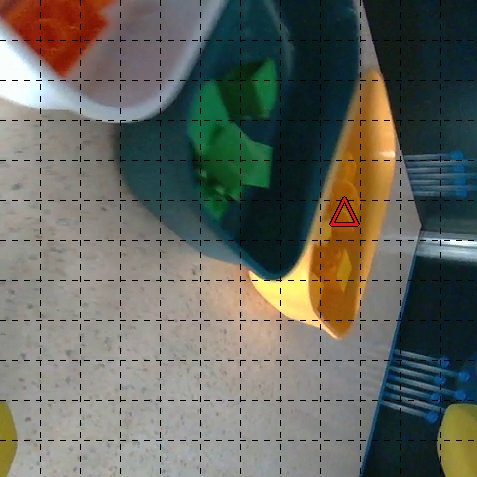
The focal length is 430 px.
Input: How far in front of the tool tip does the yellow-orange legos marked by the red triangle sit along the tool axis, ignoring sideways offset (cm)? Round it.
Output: 35 centimeters
